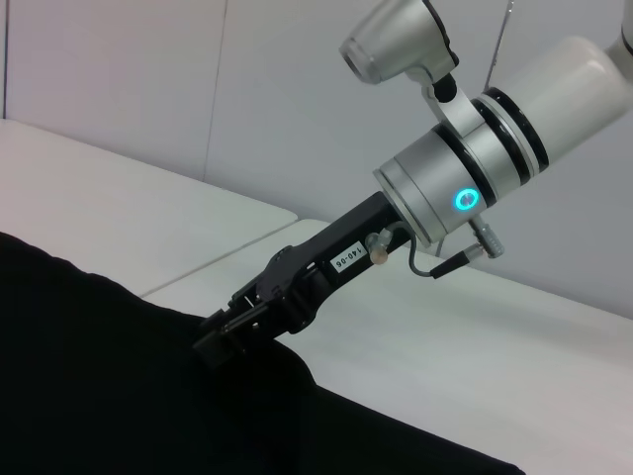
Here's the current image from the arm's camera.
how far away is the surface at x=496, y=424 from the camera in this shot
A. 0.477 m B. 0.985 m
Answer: A.
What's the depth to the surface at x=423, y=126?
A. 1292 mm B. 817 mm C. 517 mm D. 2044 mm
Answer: B.
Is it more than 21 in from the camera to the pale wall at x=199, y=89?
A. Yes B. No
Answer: A.
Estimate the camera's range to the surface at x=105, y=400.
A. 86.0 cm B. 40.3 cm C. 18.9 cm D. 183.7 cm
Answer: B.
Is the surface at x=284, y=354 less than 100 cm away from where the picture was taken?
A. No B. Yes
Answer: B.
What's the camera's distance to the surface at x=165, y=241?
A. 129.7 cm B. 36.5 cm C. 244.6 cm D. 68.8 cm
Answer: D.
